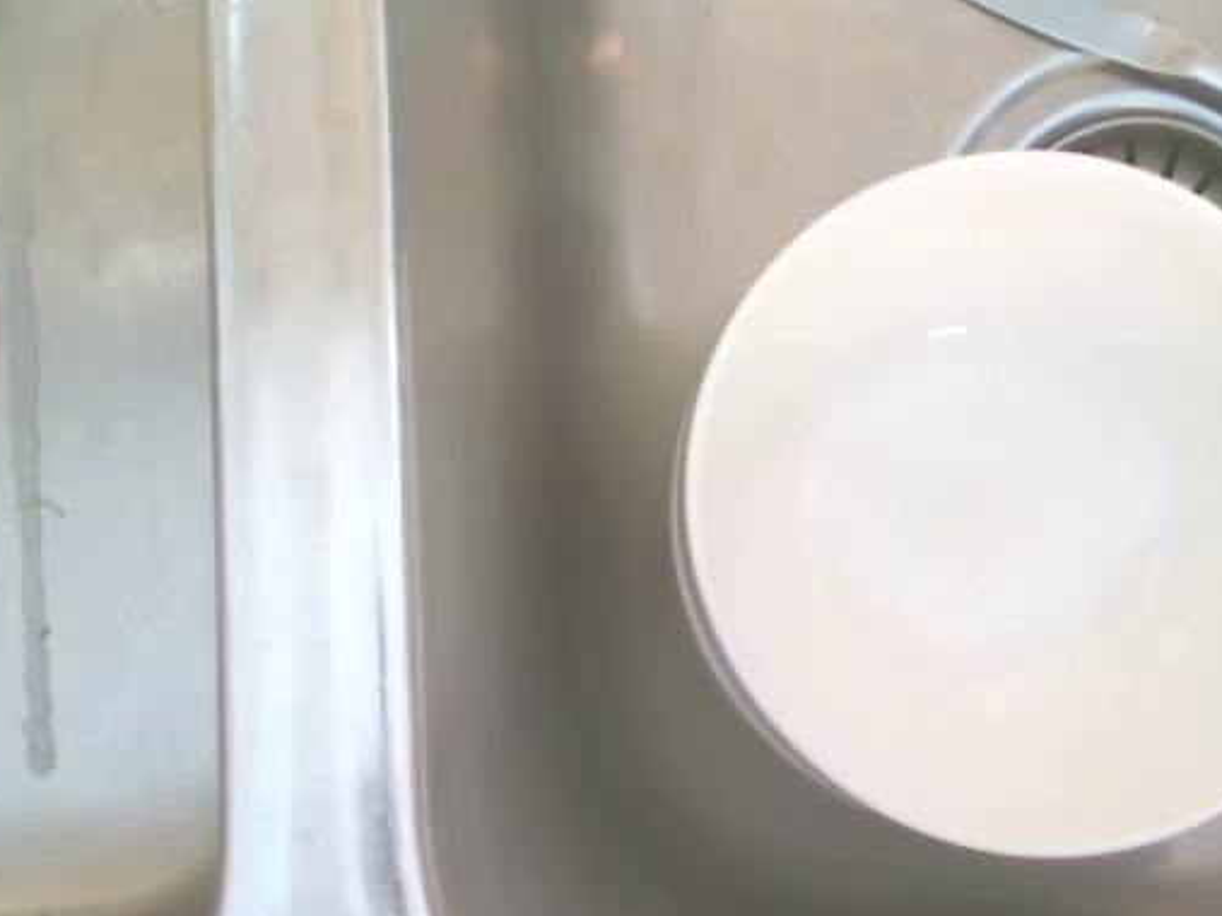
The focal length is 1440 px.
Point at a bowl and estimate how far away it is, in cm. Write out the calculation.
Location: (1030, 512)
Opposite edges: (925, 833), (1144, 174)
Span in pixels = sqrt((1144 - 925)^2 + (833 - 174)^2) = 694 px
Actual span ≈ 15.5 cm
Distance from the camera = focal length * actual span / span in pixels = 1440 * 15.5 / 694 = 32.2 cm
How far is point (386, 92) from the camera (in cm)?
23.1
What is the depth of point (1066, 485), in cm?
34.9
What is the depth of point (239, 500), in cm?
22.3
